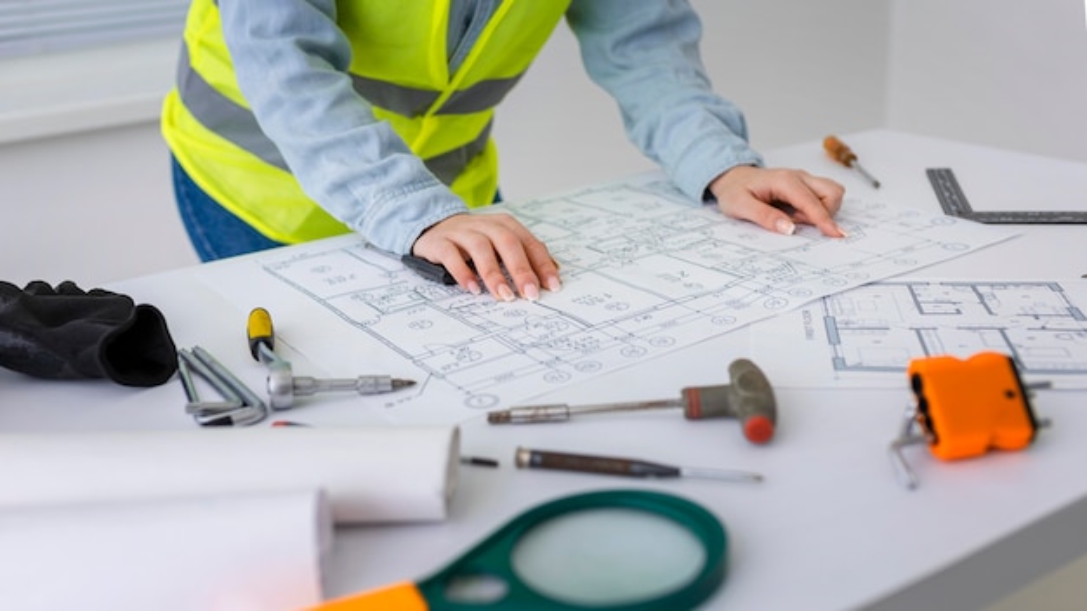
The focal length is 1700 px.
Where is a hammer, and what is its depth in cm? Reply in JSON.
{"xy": [691, 401], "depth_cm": 131.1}
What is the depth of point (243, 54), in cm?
175.9
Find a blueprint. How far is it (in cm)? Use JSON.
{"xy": [606, 292], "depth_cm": 159.2}
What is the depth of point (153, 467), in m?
1.191
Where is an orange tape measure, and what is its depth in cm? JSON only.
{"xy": [966, 408], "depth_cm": 122.9}
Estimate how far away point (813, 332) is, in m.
1.474
